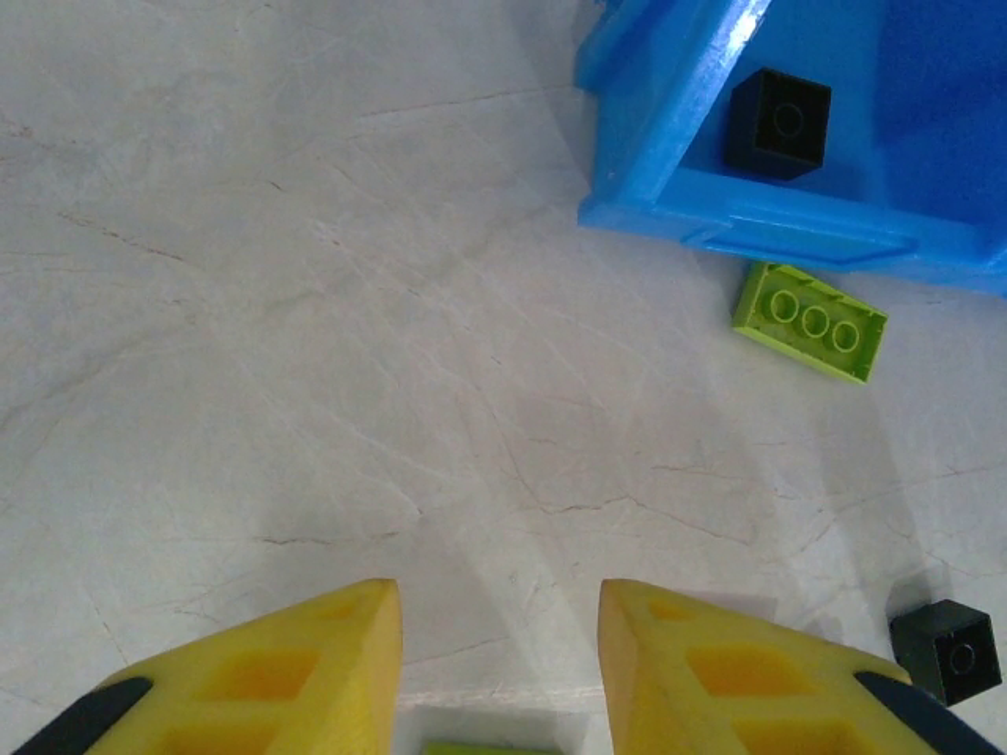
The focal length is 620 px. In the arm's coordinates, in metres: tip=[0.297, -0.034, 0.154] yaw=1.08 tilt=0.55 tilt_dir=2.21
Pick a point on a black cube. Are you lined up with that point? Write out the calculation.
Black cube: pixel (944, 650)
Spot straight below the gripper: (401, 492)
Gap right in the picture ≈ 0.222 m
Gap up in the picture ≈ -0.072 m
Picture right, in the arm's axes = (cos(yaw), sin(yaw)) = (cos(1.08), sin(1.08)) = (0.471, 0.882)
Picture up, in the arm's axes = (-sin(yaw), cos(yaw)) = (-0.882, 0.471)
Move = gap right * picture right + gap up * picture up = 0.222 * (0.471, 0.882) + (-0.072) * (-0.882, 0.471) = (0.168, 0.162) m
Goal = tip + move = (0.297, -0.034) + (0.168, 0.162) = (0.465, 0.128) m
Length of the move = sqrt(0.168^2 + 0.162^2) = 0.233 m
Lined up (within 0.02 m)? 0.233 >= 0.02, so no
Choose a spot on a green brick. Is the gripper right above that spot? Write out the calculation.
Green brick: pixel (806, 321)
Spot straight below the gripper: (401, 492)
Gap right in the picture ≈ 0.165 m
Gap up in the picture ≈ 0.065 m
Picture right, in the arm's axes = (cos(yaw), sin(yaw)) = (cos(1.08), sin(1.08)) = (0.471, 0.882)
Picture up, in the arm's axes = (-sin(yaw), cos(yaw)) = (-0.882, 0.471)
Move = gap right * picture right + gap up * picture up = 0.165 * (0.471, 0.882) + 0.065 * (-0.882, 0.471) = (0.020, 0.176) m
Goal = tip + move = (0.297, -0.034) + (0.020, 0.176) = (0.317, 0.142) m
Length of the move = sqrt(0.020^2 + 0.176^2) = 0.177 m
Lined up (within 0.02 m)? 0.177 >= 0.02, so no
